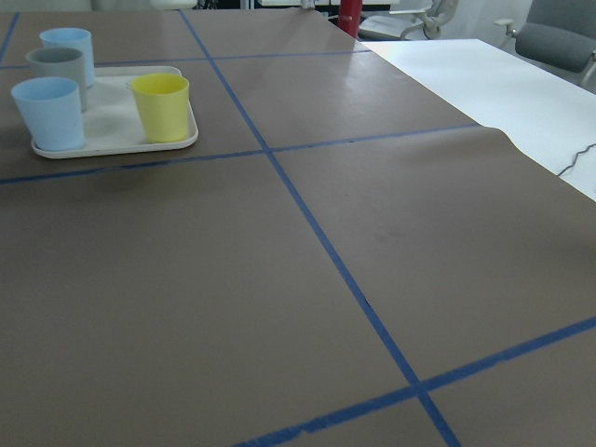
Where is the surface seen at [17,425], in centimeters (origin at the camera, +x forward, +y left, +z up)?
(30.5, 20.1, -14.5)

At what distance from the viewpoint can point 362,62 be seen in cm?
97.7

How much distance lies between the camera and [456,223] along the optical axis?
53.4 cm

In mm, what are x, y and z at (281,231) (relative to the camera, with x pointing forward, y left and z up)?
(497, 20, -11)

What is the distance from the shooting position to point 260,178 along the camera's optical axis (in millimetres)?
579

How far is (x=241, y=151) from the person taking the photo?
2.076ft

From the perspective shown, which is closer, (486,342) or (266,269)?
(486,342)

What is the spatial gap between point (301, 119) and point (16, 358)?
0.530 meters

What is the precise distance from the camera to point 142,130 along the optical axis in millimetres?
652

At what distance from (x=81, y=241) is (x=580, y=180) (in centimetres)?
89.5

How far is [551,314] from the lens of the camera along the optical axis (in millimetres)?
428

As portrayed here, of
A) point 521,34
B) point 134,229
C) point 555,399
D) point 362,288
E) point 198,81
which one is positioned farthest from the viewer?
point 521,34

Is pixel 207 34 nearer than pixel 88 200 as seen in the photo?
No

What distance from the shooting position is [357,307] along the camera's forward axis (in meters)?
0.415

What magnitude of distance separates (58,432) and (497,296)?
0.406 m

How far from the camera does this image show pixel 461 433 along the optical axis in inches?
12.82

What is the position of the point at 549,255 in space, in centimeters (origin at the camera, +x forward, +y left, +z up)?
(49.9, -29.1, -3.9)

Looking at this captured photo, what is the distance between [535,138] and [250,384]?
92.6cm

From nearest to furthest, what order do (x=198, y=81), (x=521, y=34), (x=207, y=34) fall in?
(x=198, y=81) < (x=207, y=34) < (x=521, y=34)

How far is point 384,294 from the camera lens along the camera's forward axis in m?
0.432

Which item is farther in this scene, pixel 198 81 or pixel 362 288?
pixel 198 81

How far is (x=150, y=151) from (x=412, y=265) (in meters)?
0.386

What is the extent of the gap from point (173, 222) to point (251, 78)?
46.1cm
